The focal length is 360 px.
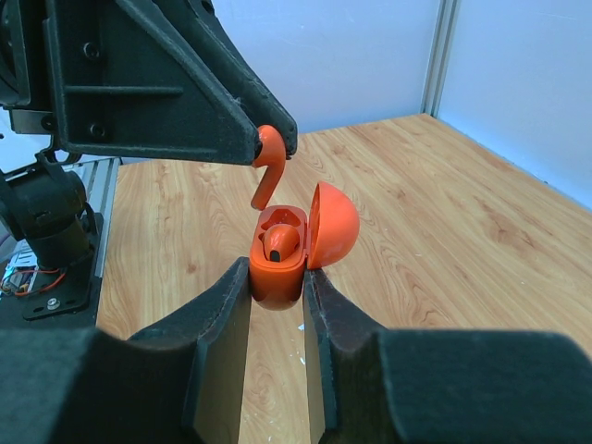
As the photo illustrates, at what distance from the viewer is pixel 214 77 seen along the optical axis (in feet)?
0.41

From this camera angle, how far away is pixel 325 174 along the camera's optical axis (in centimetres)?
66.0

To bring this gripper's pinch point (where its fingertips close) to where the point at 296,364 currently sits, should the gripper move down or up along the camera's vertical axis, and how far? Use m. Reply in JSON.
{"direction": "down", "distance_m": 0.127}

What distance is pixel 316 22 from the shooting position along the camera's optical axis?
70.3 centimetres

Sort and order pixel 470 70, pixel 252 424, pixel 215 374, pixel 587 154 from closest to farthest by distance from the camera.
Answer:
1. pixel 215 374
2. pixel 252 424
3. pixel 587 154
4. pixel 470 70

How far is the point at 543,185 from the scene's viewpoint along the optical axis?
606 millimetres

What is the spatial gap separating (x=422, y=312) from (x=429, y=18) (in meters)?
0.66

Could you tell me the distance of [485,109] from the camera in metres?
0.73

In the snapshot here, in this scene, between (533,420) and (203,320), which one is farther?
(203,320)

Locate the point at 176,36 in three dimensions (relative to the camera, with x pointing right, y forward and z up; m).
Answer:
(-0.041, 0.125, 0.064)

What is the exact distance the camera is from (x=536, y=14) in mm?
586

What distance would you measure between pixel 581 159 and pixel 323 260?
0.64 meters

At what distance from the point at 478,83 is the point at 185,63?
0.78m

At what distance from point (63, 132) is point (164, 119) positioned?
1.64 inches

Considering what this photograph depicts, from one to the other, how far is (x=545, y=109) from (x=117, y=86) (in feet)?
2.29

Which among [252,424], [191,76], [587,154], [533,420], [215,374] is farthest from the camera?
[587,154]

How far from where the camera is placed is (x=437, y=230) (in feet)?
1.71

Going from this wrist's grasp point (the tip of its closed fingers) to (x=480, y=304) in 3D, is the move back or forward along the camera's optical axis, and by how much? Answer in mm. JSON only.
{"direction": "forward", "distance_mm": 265}

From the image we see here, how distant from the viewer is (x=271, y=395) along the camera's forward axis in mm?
340

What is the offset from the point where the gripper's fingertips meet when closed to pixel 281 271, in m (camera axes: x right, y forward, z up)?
(0.002, -0.026, 0.002)

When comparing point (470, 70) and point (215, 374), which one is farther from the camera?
point (470, 70)

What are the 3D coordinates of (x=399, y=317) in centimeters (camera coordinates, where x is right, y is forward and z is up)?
(11.9, 40.4, -11.0)

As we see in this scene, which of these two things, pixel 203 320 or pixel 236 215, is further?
pixel 236 215

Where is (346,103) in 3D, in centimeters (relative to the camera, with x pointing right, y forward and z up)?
(12.2, 82.3, 26.7)

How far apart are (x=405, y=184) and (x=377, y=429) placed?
0.62m

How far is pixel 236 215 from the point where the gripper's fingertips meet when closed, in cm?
43.0

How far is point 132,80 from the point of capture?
0.14m
